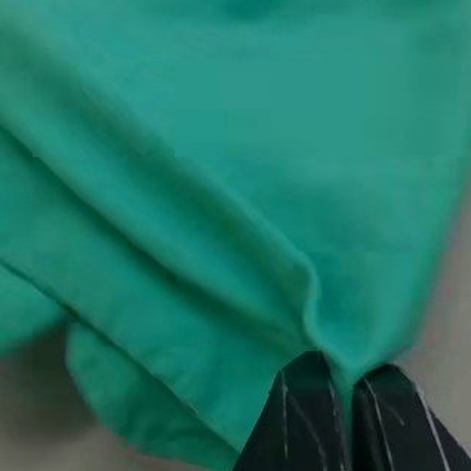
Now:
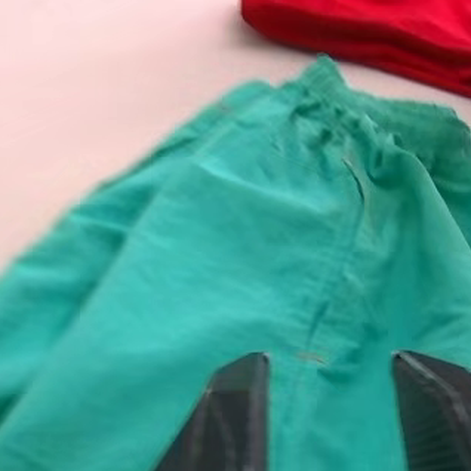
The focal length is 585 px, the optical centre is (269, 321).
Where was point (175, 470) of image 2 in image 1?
on the gripper
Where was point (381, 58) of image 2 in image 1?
out of view
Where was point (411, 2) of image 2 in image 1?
out of view
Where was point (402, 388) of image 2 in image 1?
on the gripper
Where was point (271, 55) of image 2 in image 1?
out of view
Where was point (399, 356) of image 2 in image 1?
on the gripper
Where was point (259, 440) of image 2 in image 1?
on the gripper
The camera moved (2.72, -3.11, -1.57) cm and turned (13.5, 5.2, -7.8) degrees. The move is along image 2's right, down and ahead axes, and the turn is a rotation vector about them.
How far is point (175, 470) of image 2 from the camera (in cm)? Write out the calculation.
In image 1: it moves with the camera, so can't triangulate
Depth: about 6.7 cm
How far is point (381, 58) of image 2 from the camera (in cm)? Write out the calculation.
In image 1: out of view, so can't triangulate
Depth: about 42.4 cm
